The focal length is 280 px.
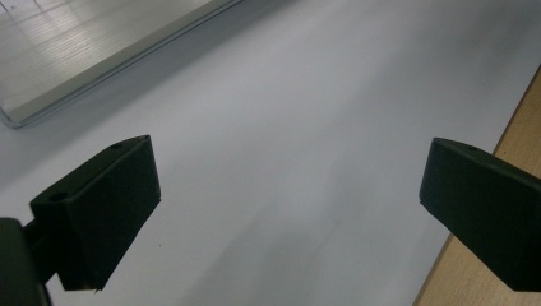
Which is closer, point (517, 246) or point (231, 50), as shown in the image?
point (517, 246)

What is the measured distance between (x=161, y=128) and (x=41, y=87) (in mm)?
94

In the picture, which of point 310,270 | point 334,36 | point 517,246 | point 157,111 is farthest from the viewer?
point 334,36

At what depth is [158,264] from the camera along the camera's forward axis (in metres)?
0.134

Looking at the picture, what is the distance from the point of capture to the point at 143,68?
226 millimetres

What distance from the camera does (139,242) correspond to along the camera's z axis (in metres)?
0.141

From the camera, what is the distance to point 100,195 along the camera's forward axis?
63 millimetres

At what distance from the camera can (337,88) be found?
7.94 inches

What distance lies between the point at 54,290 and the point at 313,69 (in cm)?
20.1

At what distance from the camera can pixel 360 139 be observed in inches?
6.85

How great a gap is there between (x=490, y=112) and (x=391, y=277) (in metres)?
0.136

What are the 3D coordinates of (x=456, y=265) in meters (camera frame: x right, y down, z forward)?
(0.087, 0.053, 0.128)

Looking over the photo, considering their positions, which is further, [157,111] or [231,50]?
[231,50]

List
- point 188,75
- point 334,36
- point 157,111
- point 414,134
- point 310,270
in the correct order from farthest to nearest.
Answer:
point 334,36 → point 188,75 → point 157,111 → point 414,134 → point 310,270

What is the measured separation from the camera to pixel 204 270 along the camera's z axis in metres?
0.132

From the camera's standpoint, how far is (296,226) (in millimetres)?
143

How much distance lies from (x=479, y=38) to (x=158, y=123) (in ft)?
0.868

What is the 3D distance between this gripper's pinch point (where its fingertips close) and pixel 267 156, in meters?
0.059

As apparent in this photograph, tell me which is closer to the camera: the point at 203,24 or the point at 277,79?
the point at 277,79

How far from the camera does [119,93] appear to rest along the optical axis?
0.209 meters

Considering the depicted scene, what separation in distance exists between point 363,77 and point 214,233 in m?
0.154

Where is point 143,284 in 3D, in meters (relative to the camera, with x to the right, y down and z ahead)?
(-0.060, 0.062, 0.129)

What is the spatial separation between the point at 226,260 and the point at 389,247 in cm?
8.0

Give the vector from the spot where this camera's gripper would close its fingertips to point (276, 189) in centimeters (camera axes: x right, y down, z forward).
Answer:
(-0.7, 1.8, 4.4)

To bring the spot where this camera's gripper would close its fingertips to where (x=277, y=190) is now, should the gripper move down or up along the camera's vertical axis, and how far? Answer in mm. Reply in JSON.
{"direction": "down", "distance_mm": 19}

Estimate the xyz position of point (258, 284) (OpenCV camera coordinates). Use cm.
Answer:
(-0.6, 6.1, 12.7)

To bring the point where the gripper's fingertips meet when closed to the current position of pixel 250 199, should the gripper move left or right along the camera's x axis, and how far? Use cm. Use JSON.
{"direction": "left", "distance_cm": 2.1}
